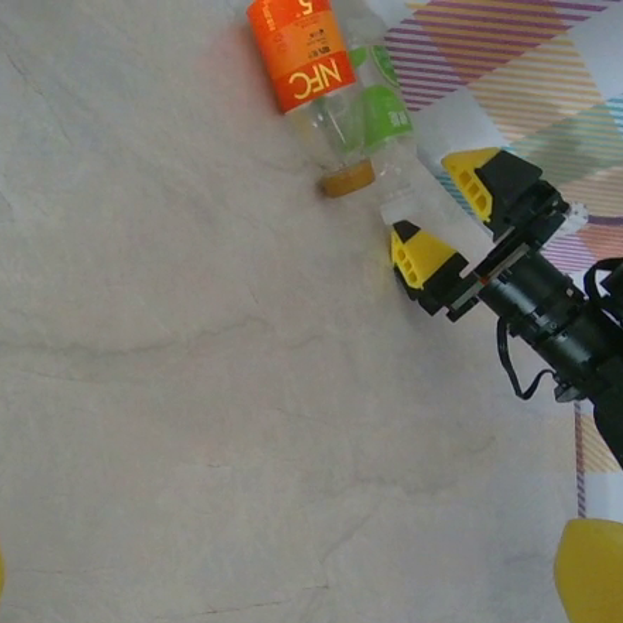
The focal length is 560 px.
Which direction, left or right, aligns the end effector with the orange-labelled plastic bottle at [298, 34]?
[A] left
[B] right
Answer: B
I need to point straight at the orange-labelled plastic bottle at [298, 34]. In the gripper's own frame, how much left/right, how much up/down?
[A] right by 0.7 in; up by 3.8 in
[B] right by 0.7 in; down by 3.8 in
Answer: A
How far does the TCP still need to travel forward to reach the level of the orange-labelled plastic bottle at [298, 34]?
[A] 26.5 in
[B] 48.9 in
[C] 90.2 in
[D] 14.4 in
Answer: D
